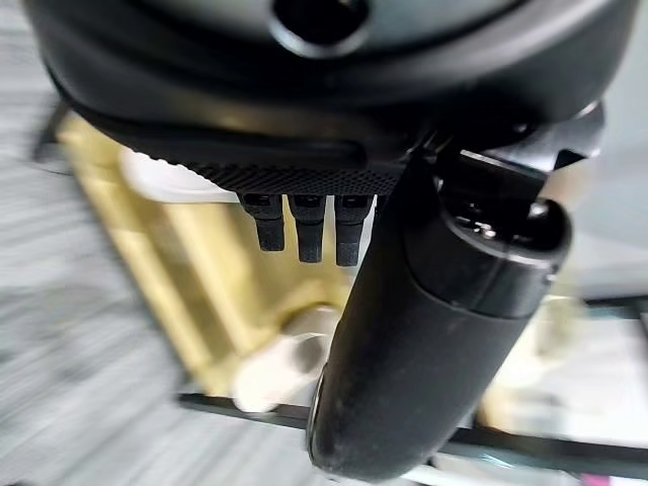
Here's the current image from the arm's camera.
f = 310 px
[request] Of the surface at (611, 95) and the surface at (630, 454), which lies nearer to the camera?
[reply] The surface at (630, 454).
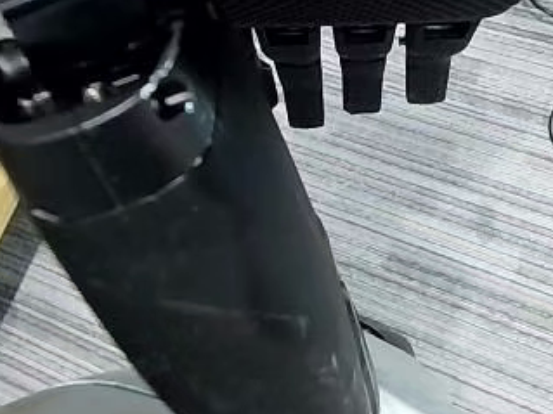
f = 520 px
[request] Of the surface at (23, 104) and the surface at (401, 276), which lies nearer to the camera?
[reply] The surface at (23, 104).
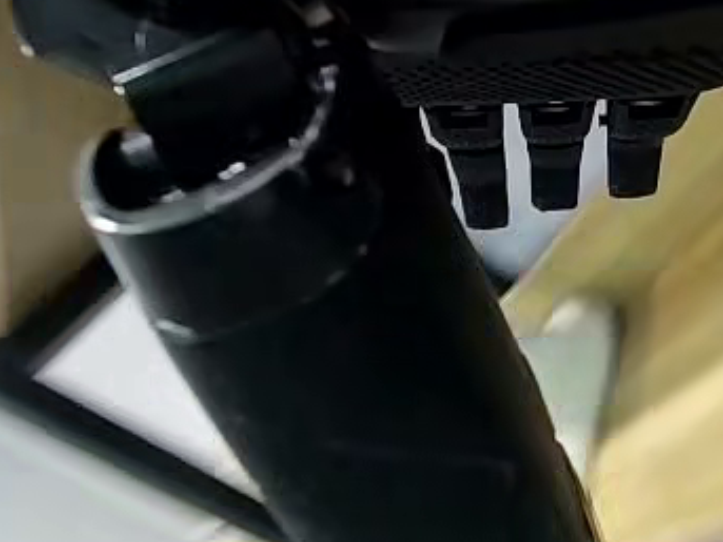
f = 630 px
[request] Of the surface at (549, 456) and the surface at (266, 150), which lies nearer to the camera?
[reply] The surface at (266, 150).
